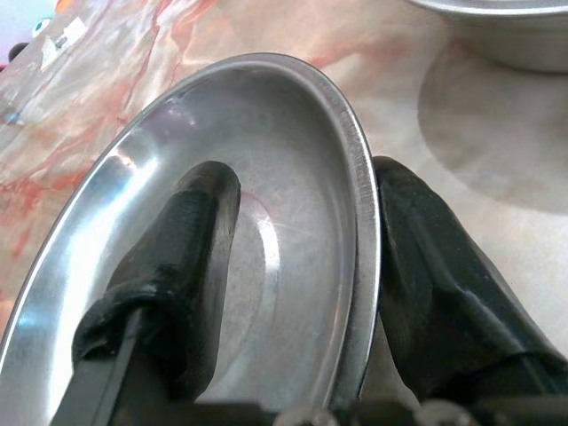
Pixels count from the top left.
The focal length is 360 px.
Q1. I want to know how far the spot at column 301, row 40 is from the camera. [centimeters] No need to be exact. Use a full sentence.
A1. From the viewpoint of this photo, the spot at column 301, row 40 is 20 centimeters away.

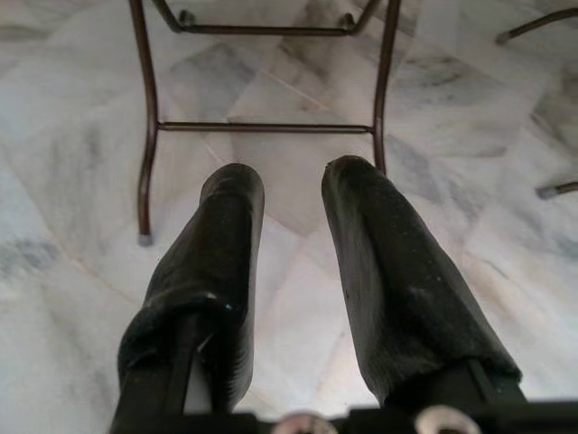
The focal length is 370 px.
Q2. I want to know how far the spot at column 514, row 108 is from the camera. [centimeters] No need to be exact. Use a full sentence.
A2. From the viewpoint of this photo, the spot at column 514, row 108 is 86 centimeters away.

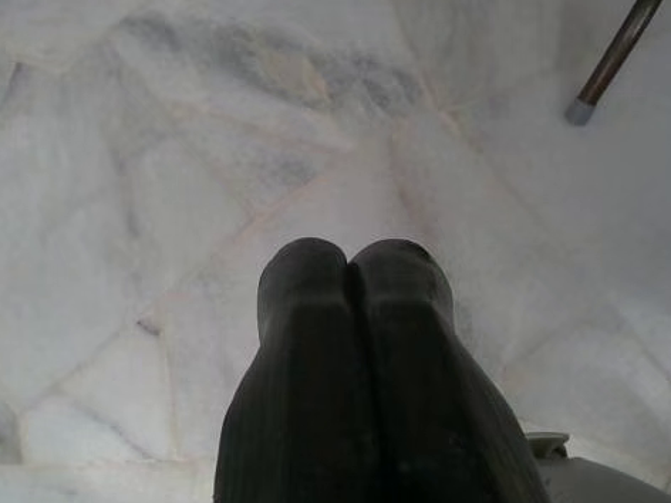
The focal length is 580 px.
Q3. I want to know how far the spot at column 341, row 23 is from the camera. [centimeters] No need to be exact. Use a full sentence.
A3. From the viewpoint of this photo, the spot at column 341, row 23 is 67 centimeters away.

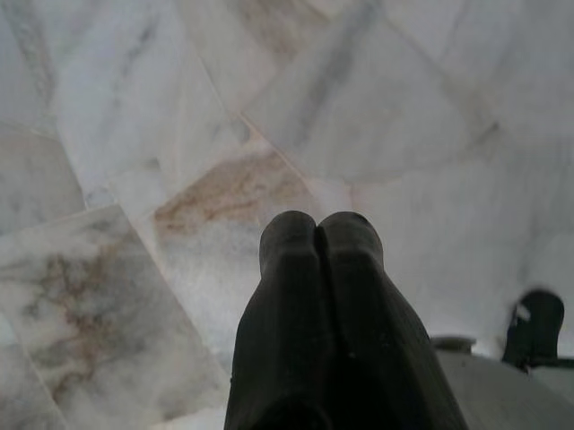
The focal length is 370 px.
Q4. I want to know how far the spot at column 10, row 301 is from the camera. [centimeters] No need to be exact. Use a full sentence.
A4. From the viewpoint of this photo, the spot at column 10, row 301 is 70 centimeters away.

